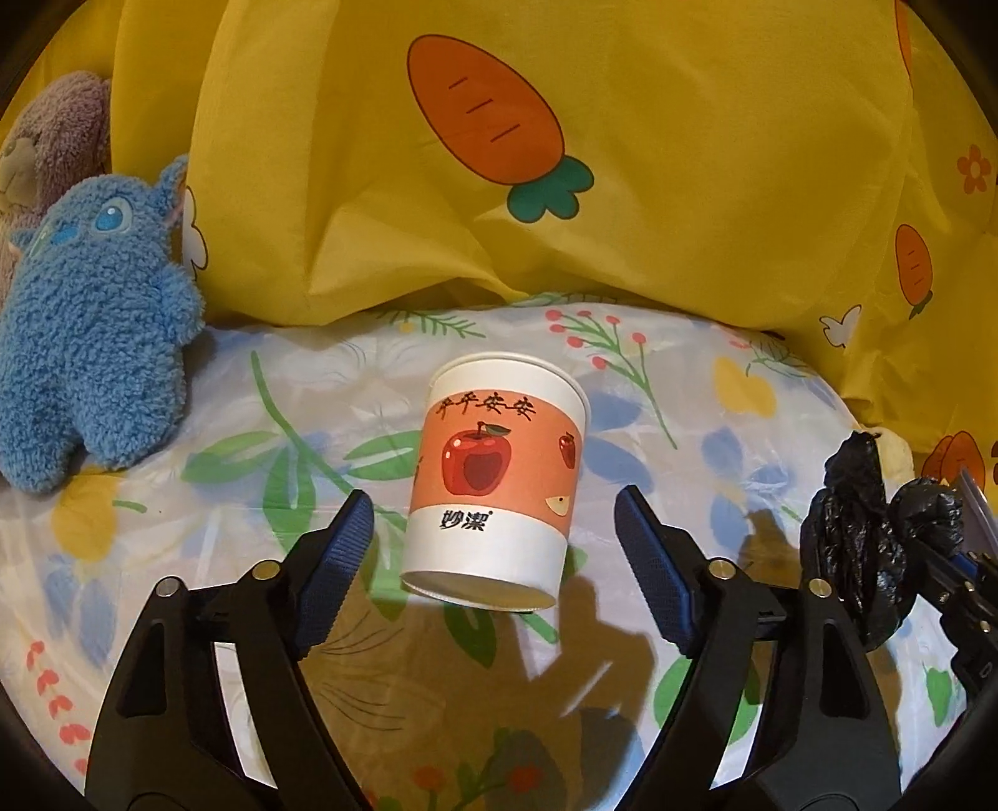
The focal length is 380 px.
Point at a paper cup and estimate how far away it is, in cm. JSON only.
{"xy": [499, 474], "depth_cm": 11.4}
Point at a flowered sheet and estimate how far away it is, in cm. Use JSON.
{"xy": [717, 448], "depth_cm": 21.4}
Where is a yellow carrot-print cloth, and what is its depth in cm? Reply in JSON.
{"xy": [624, 186], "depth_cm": 23.6}
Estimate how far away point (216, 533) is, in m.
0.127
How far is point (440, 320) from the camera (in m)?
0.253
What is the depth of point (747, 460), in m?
0.208
